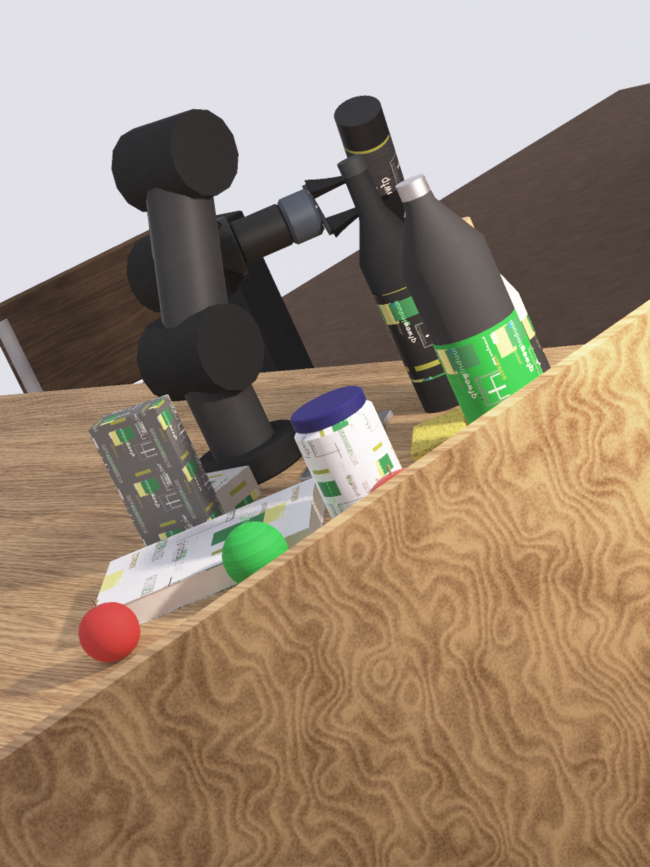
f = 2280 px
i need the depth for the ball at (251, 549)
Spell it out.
Two hundred twenty-four centimetres

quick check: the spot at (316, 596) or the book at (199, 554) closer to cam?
The spot at (316, 596)

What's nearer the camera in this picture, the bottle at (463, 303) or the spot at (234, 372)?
The bottle at (463, 303)

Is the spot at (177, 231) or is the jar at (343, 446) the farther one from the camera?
The spot at (177, 231)

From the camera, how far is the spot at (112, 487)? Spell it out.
Two hundred ninety-two centimetres

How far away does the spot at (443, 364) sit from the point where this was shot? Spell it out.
Two hundred twenty-three centimetres

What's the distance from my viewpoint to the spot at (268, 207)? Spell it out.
Two hundred eighty-seven centimetres

